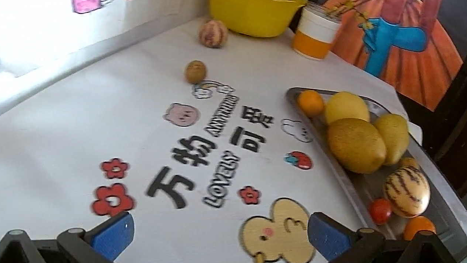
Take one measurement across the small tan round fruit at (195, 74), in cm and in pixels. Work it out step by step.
Actual span ~ 2.8 cm
Edges: (195, 60), (195, 83)
Span in pixels = 83 - 60 = 23 px
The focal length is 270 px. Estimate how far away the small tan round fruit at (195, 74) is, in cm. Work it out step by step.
Depth = focal length * actual span / span in pixels = 270 * 2.8 / 23 = 32.9 cm
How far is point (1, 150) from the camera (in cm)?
16.0
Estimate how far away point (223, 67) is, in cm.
38.0
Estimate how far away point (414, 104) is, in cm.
82.2
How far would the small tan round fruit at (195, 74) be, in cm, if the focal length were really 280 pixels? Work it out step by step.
Depth = focal length * actual span / span in pixels = 280 * 2.8 / 23 = 34.1 cm
